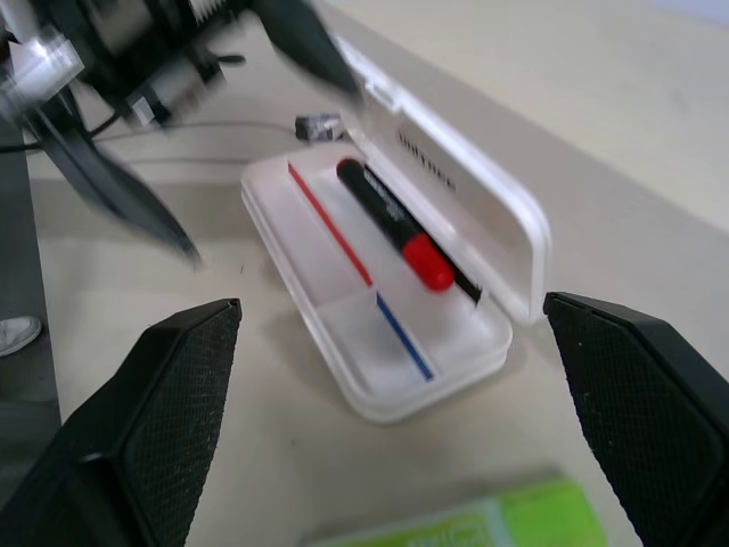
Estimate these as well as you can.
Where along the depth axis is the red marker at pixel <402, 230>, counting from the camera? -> 10.1 inches.
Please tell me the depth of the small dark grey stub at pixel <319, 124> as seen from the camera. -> 13.4 inches.
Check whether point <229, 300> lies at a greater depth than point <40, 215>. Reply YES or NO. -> NO.
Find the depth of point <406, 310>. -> 9.3 inches.
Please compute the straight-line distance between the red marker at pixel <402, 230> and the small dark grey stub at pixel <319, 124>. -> 5.3 inches.
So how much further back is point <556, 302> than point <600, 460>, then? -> 0.8 inches.
